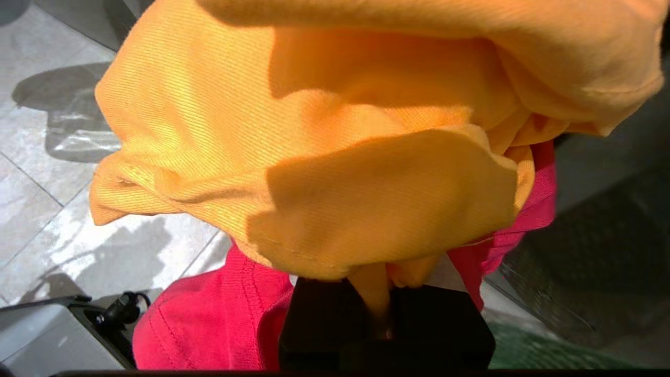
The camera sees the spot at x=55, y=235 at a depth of 73 cm.
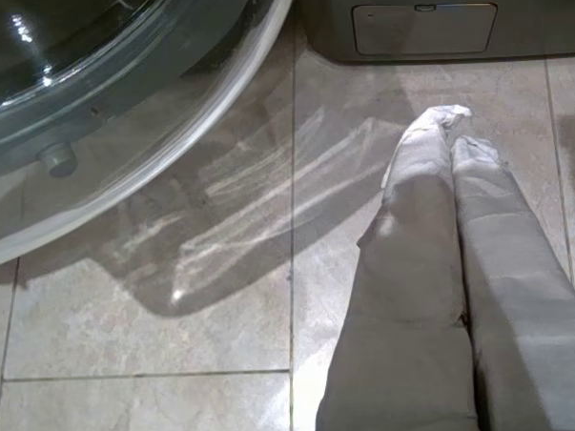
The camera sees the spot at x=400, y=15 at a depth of 67 cm.
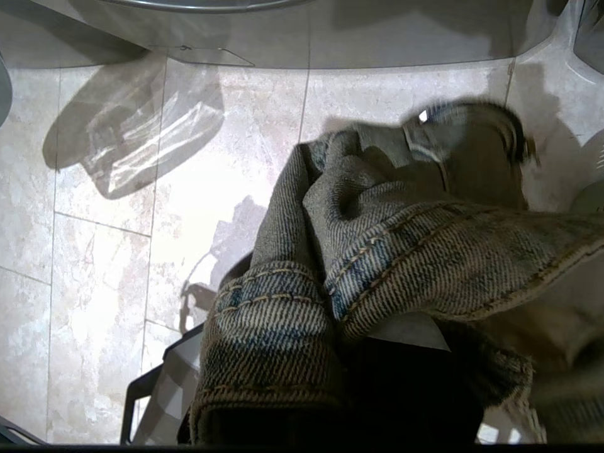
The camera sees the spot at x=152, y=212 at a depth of 91 cm.
